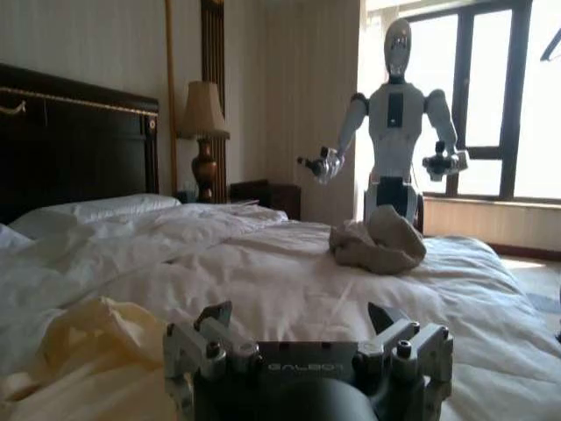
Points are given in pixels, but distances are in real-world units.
So how far is the spot at [181, 163] from the spot at [171, 289]?
roughly 5.9 ft
Give me the depth of the spot at [181, 163].
roughly 7.8 ft
Can you tell how far the spot at [136, 368] is from the camera?
roughly 1.5 ft
Give the depth of the spot at [165, 36] relative to the camera.
roughly 7.2 ft
